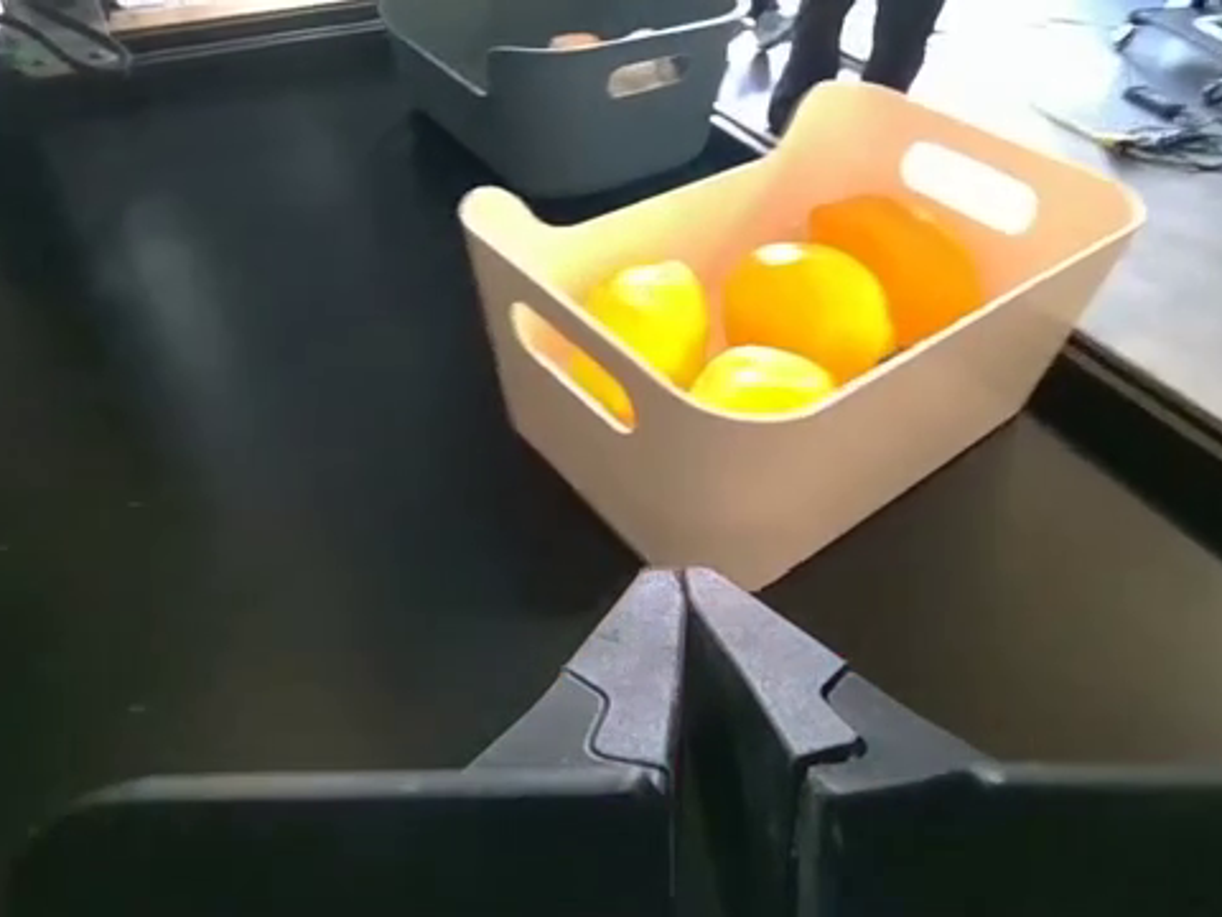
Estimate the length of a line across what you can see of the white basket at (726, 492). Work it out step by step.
True size ≈ 20.7 cm
Edge pixels: (512, 420), (1131, 234)
Size in pixels = √((1131 - 512)² + (420 - 234)²) = 646 px
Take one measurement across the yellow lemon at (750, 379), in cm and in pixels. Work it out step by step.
True size ≈ 4.0 cm
Edge pixels: (698, 379), (831, 379)
Size in pixels = 831 - 698 = 133 px
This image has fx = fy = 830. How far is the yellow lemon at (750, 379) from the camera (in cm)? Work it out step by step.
Depth = focal length × true size / size in pixels = 830 × 4.0 / 133 = 25.0 cm
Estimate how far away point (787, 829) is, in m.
0.06
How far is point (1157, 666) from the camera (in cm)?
23.9
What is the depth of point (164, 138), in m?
0.47
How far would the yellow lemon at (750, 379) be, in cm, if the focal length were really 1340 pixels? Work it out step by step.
Depth = focal length × true size / size in pixels = 1340 × 4.0 / 133 = 40.3 cm
